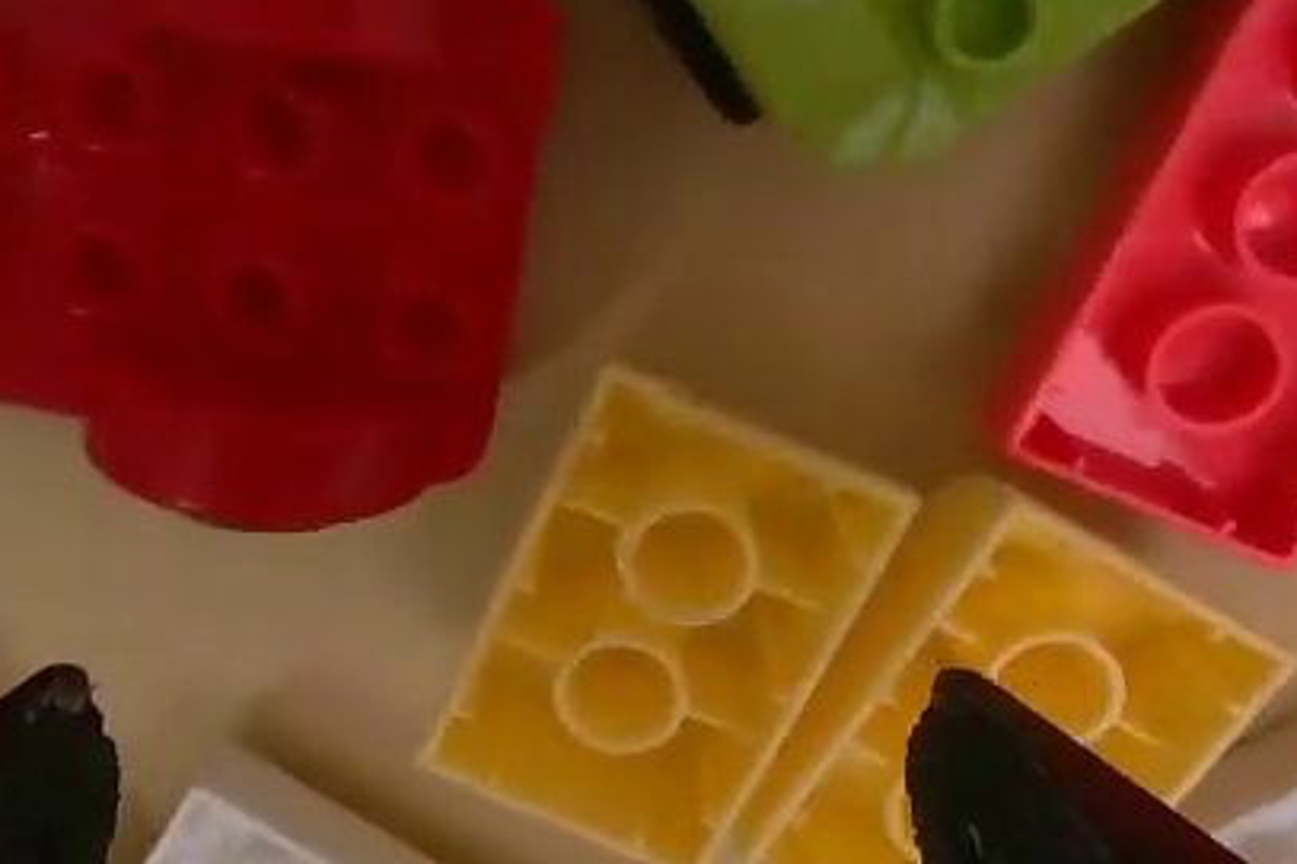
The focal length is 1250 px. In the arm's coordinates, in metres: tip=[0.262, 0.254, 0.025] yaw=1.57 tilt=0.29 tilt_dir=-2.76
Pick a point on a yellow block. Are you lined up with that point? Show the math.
Yellow block: pixel (696, 565)
Where the gripper would land: (539, 570)
Offset right in the image ≈ 0.015 m
Offset up in the image ≈ 0.001 m
Image right, in the arm's axes = (cos(yaw), sin(yaw)) = (cos(1.57), sin(1.57)) = (0.001, 1.000)
Image up, in the arm's axes = (-sin(yaw), cos(yaw)) = (-1.000, 0.001)
Move = offset right × image right + offset up × image up = 0.015 × (0.001, 1.000) + 0.001 × (-1.000, 0.001) = (-0.001, 0.015) m
Target = tip + move = (0.262, 0.254) + (-0.001, 0.015) = (0.261, 0.269) m
Length of the move = √((-0.001)² + 0.015²) = 0.015 m
Lined up (within 0.02 m)? 0.015 < 0.02, so yes
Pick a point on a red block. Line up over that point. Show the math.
Red block: pixel (1289, 253)
Where the gripper would land: (539, 570)
Offset right in the image ≈ 0.074 m
Offset up in the image ≈ 0.031 m
Image right, in the arm's axes = (cos(yaw), sin(yaw)) = (cos(1.57), sin(1.57)) = (0.001, 1.000)
Image up, in the arm's axes = (-sin(yaw), cos(yaw)) = (-1.000, 0.001)
Move = offset right × image right + offset up × image up = 0.074 × (0.001, 1.000) + 0.031 × (-1.000, 0.001) = (-0.031, 0.074) m
Target = tip + move = (0.262, 0.254) + (-0.031, 0.074) = (0.231, 0.328) m
Length of the move = √((-0.031)² + 0.074²) = 0.080 m
Lined up already (within 0.02 m)? 0.080 ≥ 0.02, so no
